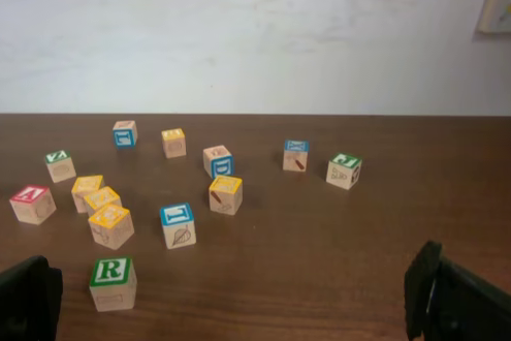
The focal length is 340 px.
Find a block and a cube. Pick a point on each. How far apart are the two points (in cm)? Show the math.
Block: at (114, 274), depth ~ 27.5 cm
Cube: at (176, 215), depth ~ 33.5 cm
Difference in the image plane ~ 5.8 cm
Depth difference = 33.5 - 27.5 = 6.0 cm
Distance = sqrt(difference in the image plane**2 + depth difference**2) = sqrt(5.8**2 + 6.0**2) = 8.3 cm
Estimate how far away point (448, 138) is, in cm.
52.3
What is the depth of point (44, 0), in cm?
57.5
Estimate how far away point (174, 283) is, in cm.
30.0
